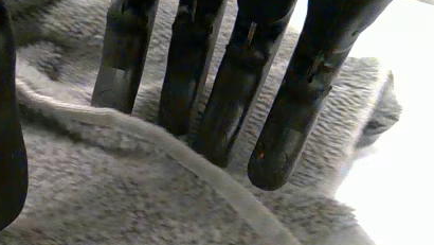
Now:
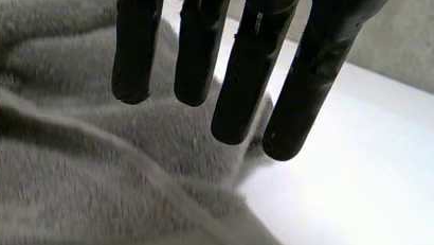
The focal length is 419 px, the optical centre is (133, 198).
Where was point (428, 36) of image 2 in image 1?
out of view
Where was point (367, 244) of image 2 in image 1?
out of view
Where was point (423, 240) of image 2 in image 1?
out of view
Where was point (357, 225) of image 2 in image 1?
out of view
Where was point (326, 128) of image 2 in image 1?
out of view
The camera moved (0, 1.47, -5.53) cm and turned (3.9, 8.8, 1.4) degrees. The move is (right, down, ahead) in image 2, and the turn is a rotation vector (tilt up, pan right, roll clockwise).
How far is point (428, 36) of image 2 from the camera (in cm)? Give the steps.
Same point in image 1: out of view, so can't triangulate
Estimated depth ≈ 55.4 cm
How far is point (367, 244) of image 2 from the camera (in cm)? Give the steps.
Same point in image 1: out of view, so can't triangulate
Estimated depth ≈ 25.4 cm
